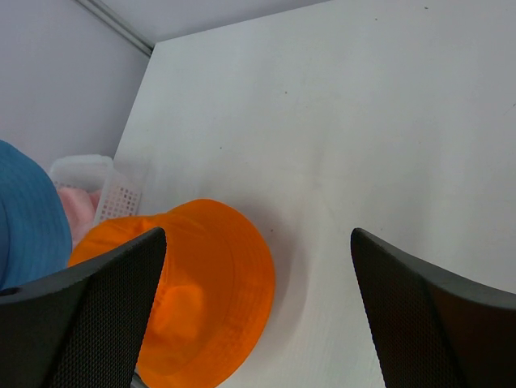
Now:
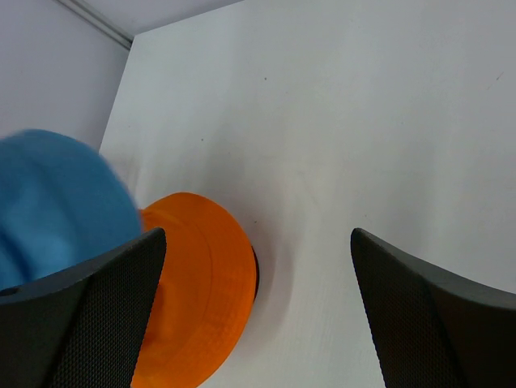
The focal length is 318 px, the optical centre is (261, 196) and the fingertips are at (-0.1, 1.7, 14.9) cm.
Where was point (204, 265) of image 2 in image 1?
[230, 270]
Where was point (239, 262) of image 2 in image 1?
[259, 268]
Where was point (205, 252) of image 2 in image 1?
[230, 258]
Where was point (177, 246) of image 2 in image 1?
[201, 251]
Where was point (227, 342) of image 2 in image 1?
[244, 346]
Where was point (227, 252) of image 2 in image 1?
[250, 258]
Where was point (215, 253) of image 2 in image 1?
[240, 259]
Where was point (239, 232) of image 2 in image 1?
[259, 240]
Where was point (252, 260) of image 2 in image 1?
[271, 267]
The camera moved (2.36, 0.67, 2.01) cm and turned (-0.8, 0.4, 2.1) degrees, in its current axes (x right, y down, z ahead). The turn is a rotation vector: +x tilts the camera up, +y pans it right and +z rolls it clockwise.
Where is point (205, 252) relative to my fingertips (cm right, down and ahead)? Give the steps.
Match in image 1: (230, 258)
Lens distortion: small
Corrected for the turn = (230, 258) rotated by (0.8, -0.4, -2.1) degrees = (230, 255)
Parallax in x = 230 - 205 = 25 px
Pixels from centre = 230 - 261 = -31 px
Depth = (focal length · move right - pixels from centre · move ahead) / parallax = (318 · 2.36 - (-31) · 2.01) / 25 = (750.48 - (-62.31)) / 25 = 812.79 / 25 = 32.5 cm
Right of the camera = (x - centre x) · depth / focal length = (205 - 261) · 32.5 / 318 = -5.7 cm
Down from the camera = (y - centre y) · depth / focal length = (252 - 196) · 32.5 / 318 = 5.7 cm
Offset = (right, down, depth) - fingertips = (-5.7, 5.7, 32.5) - (-0.1, 1.7, 14.9) = (-5.6, 4.0, 17.6) cm
Between the fingers? no
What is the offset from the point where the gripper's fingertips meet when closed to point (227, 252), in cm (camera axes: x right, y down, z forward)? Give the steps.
Match in image 1: (250, 258)
Lens distortion: small
Corrected for the turn = (250, 258) rotated by (0.8, -0.4, -2.1) degrees = (250, 254)
Parallax in x = 250 - 227 = 23 px
Pixels from centre = 250 - 261 = -11 px
Depth = (focal length · move right - pixels from centre · move ahead) / parallax = (318 · 2.36 - (-11) · 2.01) / 23 = (750.48 - (-22.11)) / 23 = 772.59 / 23 = 33.6 cm
Right of the camera = (x - centre x) · depth / focal length = (227 - 261) · 33.6 / 318 = -3.6 cm
Down from the camera = (y - centre y) · depth / focal length = (252 - 196) · 33.6 / 318 = 5.9 cm
Offset = (right, down, depth) - fingertips = (-3.6, 5.9, 33.6) - (-0.1, 1.7, 14.9) = (-3.5, 4.2, 18.7) cm
Between the fingers? no
